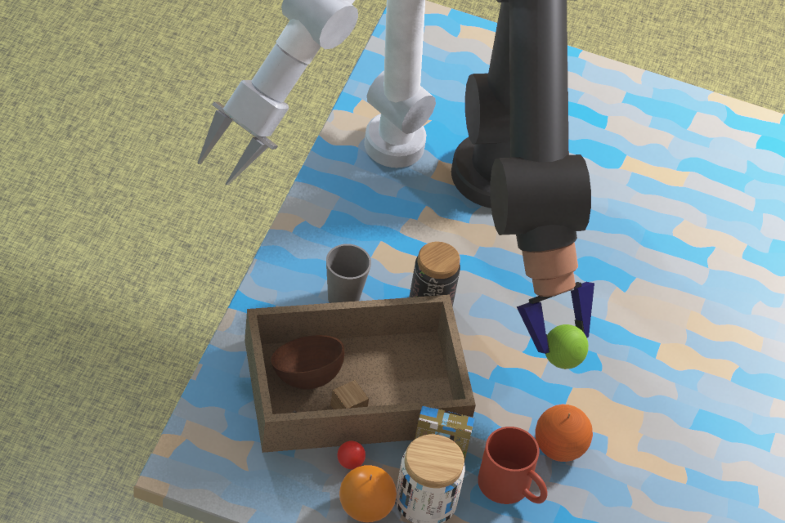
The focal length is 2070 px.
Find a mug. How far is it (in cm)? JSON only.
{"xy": [510, 467], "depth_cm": 294.8}
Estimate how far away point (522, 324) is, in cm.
312.1
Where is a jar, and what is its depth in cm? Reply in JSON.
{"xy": [430, 480], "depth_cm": 279.4}
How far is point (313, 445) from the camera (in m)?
2.933
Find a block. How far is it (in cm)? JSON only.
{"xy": [348, 396], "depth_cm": 295.1}
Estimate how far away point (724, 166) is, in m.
3.373
